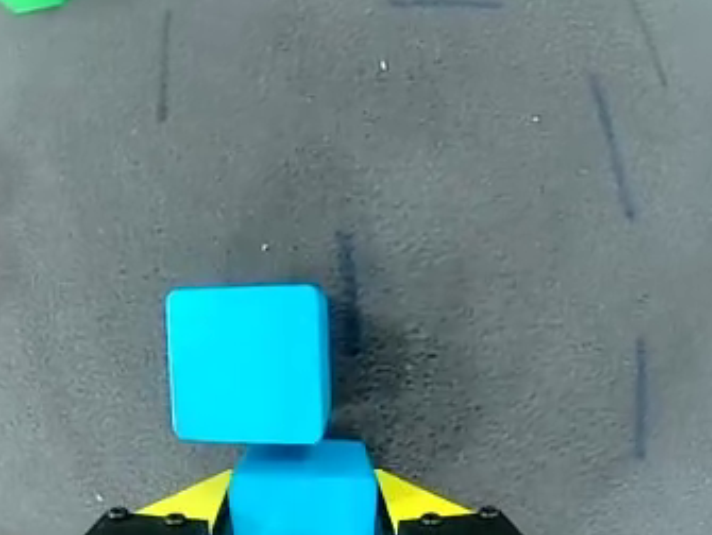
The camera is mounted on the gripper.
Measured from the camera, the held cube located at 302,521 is 7.8 centimeters away.
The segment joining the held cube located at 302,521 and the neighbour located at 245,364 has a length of 3.4 centimeters.
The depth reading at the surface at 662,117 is 11.6 centimeters.
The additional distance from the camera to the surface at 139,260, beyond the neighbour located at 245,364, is 3.2 centimeters.
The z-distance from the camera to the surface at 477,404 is 10.8 centimeters.
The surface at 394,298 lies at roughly 11.1 centimeters from the camera.
